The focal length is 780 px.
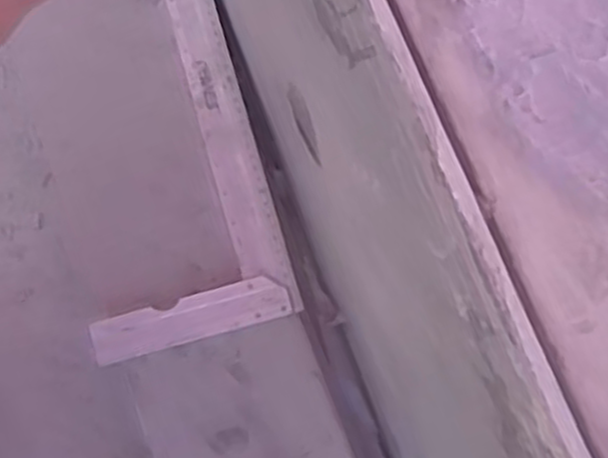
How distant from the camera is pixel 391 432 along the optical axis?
1.961ft

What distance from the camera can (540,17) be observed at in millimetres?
343

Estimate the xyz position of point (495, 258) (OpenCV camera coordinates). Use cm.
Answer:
(7.3, 1.1, 31.3)

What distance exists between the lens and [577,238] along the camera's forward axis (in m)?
0.333

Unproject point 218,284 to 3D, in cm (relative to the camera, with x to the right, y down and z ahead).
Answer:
(-6.9, 4.4, 61.9)

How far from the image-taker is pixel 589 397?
0.327 m

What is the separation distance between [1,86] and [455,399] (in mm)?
522

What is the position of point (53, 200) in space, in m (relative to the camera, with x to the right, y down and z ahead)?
(-0.234, -0.026, 0.702)

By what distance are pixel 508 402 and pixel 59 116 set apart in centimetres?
51.1

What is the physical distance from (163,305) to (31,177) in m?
0.205

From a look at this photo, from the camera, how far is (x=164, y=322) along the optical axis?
0.606 m

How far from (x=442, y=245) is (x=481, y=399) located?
0.078 meters

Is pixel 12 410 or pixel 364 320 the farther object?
pixel 12 410

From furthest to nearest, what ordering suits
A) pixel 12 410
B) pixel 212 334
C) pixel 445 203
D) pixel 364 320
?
pixel 12 410 → pixel 212 334 → pixel 364 320 → pixel 445 203

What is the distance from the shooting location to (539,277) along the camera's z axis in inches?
13.02

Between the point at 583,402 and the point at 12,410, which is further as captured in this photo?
the point at 12,410

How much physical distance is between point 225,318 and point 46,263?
196mm

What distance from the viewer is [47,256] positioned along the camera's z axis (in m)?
0.693

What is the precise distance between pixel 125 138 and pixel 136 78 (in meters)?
0.055

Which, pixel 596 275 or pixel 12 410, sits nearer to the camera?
pixel 596 275

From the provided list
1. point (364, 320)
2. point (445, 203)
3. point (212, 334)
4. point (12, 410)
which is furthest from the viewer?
point (12, 410)

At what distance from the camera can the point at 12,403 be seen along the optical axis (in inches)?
26.51

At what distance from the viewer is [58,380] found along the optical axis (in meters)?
0.675
